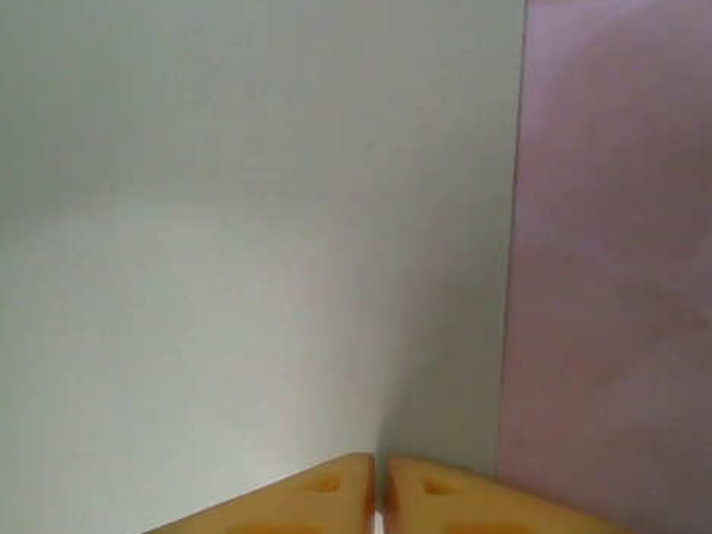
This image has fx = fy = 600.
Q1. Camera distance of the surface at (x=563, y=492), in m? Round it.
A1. I'd estimate 0.08 m.

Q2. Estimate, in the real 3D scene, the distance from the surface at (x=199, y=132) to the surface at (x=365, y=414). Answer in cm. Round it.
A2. Looks like 5 cm.

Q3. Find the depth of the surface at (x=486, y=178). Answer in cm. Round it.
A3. 7 cm, roughly.

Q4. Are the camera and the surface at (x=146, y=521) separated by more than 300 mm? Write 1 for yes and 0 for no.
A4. 0

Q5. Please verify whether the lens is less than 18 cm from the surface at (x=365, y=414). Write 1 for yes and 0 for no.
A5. 1

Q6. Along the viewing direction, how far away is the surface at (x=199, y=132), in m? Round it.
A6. 0.10 m.

